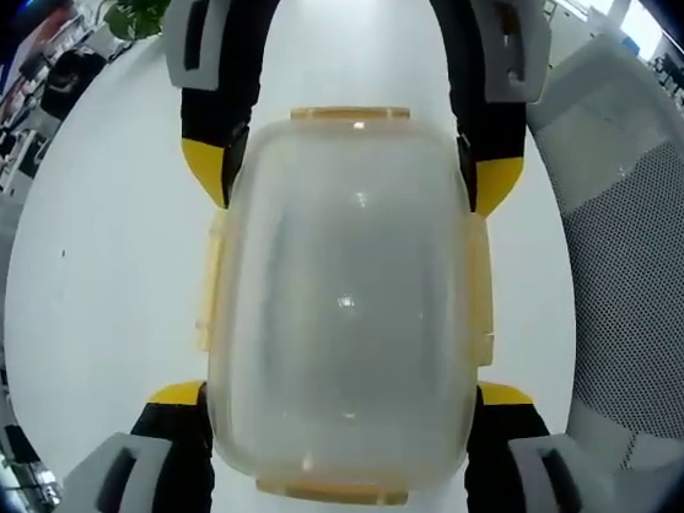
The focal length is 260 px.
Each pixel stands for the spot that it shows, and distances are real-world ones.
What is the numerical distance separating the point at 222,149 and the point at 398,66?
0.25 m

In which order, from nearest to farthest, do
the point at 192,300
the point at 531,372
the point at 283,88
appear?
the point at 531,372 → the point at 192,300 → the point at 283,88

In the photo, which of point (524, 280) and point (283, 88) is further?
point (283, 88)

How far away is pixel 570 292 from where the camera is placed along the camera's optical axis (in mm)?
149

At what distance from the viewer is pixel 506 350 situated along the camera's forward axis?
0.14 metres

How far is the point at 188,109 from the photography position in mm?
74

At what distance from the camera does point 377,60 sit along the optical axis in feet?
0.78

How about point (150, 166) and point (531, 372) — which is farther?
point (150, 166)

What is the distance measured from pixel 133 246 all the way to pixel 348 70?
288 mm

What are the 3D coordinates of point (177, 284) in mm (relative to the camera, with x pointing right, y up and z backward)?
(-133, -21, -179)

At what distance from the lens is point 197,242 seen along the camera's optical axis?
18.7cm

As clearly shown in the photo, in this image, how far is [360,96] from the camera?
21.8 centimetres

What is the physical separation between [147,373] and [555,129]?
0.47m

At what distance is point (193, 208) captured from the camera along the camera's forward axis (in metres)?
0.20

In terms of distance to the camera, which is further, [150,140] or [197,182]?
[150,140]

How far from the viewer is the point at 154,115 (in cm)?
25.5

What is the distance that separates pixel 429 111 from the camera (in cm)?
20.8

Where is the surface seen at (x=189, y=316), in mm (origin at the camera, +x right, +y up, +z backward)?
(-116, -44, -170)

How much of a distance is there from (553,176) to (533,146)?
4.3 cm

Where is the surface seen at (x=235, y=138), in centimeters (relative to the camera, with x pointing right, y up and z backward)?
(-4.4, 4.8, -9.2)

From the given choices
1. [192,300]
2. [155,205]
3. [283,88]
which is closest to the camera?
[192,300]

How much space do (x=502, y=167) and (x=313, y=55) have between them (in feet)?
0.95

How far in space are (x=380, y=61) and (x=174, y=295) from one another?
1.036 ft
